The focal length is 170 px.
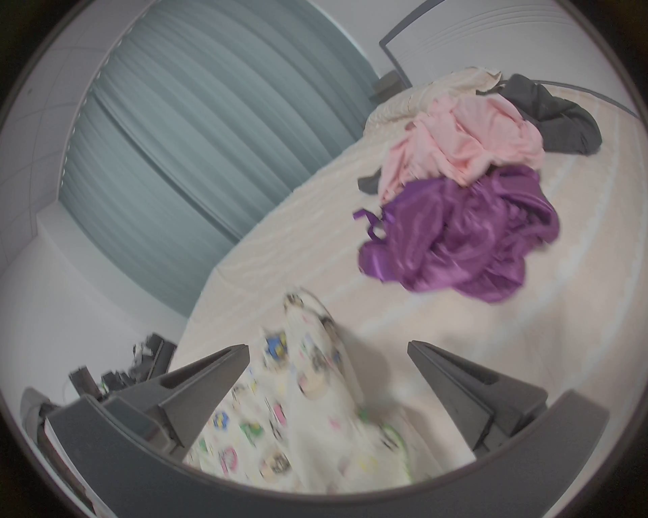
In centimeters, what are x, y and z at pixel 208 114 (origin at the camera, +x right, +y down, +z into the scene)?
(-82.6, -104.0, 87.9)

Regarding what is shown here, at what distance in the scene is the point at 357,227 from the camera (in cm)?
33.0

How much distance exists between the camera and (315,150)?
3.791ft

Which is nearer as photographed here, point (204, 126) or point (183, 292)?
point (204, 126)

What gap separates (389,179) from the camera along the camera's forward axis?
27.3 centimetres

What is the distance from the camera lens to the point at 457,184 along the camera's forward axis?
0.147 metres

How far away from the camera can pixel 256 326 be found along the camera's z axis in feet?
1.115

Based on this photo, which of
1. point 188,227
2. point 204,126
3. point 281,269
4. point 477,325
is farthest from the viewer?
point 188,227

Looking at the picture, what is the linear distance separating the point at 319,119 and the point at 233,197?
0.882 metres

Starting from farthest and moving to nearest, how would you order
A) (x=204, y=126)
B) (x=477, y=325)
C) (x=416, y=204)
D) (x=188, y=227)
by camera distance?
(x=188, y=227), (x=204, y=126), (x=416, y=204), (x=477, y=325)

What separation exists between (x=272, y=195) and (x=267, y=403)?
1.348 metres

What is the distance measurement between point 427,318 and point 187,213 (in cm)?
173.6

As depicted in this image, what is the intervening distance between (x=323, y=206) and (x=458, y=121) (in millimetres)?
408

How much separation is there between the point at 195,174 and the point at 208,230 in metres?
0.487

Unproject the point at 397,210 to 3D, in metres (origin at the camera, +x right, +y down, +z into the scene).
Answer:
(0.082, -0.055, 0.182)

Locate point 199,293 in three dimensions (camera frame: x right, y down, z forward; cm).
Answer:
(-141.6, 39.1, 172.5)

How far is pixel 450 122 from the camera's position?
0.151 m

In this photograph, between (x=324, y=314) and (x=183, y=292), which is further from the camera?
(x=183, y=292)

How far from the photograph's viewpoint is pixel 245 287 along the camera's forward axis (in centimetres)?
52.3

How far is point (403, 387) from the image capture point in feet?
0.402

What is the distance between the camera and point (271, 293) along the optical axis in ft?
1.277

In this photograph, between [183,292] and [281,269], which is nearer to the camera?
[281,269]

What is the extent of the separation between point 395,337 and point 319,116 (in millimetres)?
1400
